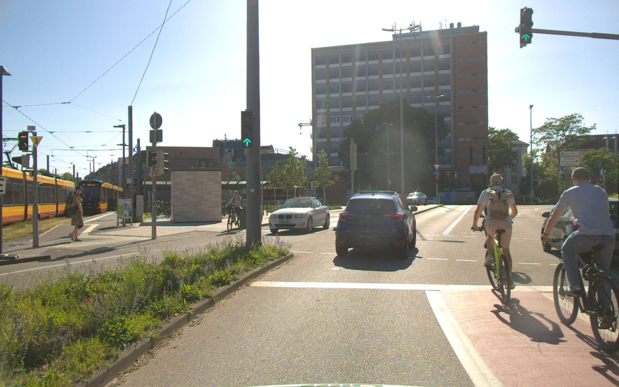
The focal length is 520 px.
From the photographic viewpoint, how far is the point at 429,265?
1150 centimetres

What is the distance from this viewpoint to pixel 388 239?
11978 mm

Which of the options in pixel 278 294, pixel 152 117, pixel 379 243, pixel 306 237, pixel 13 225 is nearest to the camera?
pixel 278 294

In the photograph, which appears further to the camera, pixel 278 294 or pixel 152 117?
pixel 152 117

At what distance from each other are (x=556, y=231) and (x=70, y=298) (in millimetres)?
5921

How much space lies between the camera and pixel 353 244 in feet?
39.9

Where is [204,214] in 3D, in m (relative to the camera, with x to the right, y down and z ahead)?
(-6.28, 1.34, 29.77)

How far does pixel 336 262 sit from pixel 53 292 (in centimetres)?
633

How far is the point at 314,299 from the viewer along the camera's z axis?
7704 millimetres

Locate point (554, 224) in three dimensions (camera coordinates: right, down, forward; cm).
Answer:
(277, 38, 601)

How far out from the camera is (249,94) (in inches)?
471

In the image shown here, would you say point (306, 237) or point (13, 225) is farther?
point (13, 225)

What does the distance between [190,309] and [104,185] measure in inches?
1978

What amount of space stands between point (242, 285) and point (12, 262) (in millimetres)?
7530

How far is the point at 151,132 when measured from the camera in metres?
19.8

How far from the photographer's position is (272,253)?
1191 centimetres

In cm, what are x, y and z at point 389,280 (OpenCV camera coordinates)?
(135, 154, 937)

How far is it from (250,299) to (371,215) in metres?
5.21

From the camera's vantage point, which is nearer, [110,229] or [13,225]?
[110,229]

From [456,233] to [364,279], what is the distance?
39.1 feet

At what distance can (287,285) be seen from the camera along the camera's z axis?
8.75 metres

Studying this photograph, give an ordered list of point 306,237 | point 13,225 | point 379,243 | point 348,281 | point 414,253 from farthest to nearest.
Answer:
point 13,225 > point 306,237 > point 414,253 > point 379,243 > point 348,281

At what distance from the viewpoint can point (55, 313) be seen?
5369 mm
